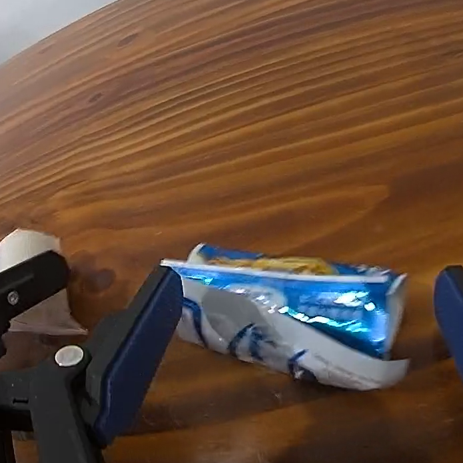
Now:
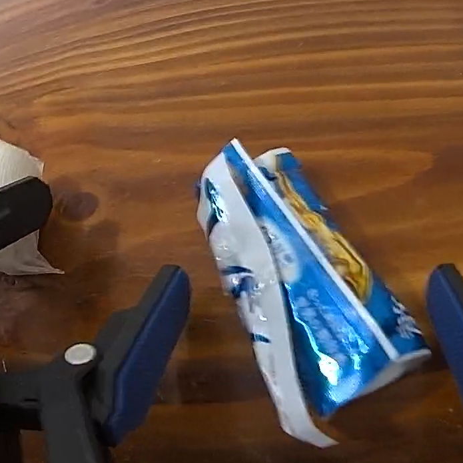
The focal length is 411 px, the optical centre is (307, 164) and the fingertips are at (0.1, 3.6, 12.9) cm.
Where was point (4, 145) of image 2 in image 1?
[27, 231]
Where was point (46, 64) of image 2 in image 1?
[56, 163]
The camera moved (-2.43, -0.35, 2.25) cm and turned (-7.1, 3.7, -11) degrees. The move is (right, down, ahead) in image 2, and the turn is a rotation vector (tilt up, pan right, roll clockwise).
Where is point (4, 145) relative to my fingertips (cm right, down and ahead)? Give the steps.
Same point in image 1: (27, 231)
Lens distortion: too large to triangulate
Estimated depth: about 13.0 cm
Right of the camera: about -12.0 cm
Down from the camera: about -0.8 cm
From the fingertips = (right, down, depth) - fingertips = (-12.0, -0.8, 13.0) - (0.1, 3.6, 12.9) = (-12.1, -4.4, 0.1) cm
Would the fingertips close on that exact spot? no
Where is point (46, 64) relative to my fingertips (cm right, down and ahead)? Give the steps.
Same point in image 1: (56, 163)
Lens distortion: too large to triangulate
Estimated depth: about 22.5 cm
Right of the camera: about -17.2 cm
Down from the camera: about -6.6 cm
From the fingertips = (right, down, depth) - fingertips = (-17.2, -6.6, 22.5) - (0.1, 3.6, 12.9) = (-17.3, -10.2, 9.6) cm
Would the fingertips close on that exact spot? no
